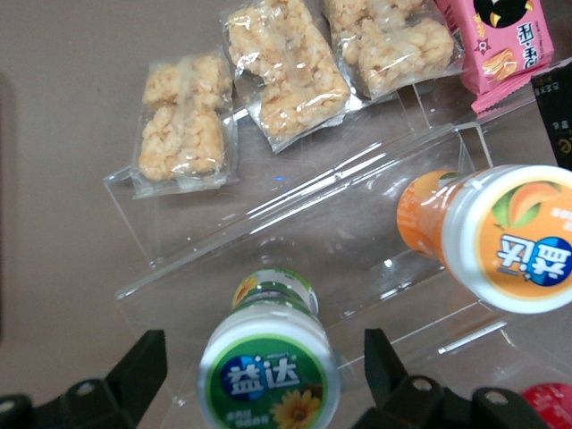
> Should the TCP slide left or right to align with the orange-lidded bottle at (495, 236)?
right
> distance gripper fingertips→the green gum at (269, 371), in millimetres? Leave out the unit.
29
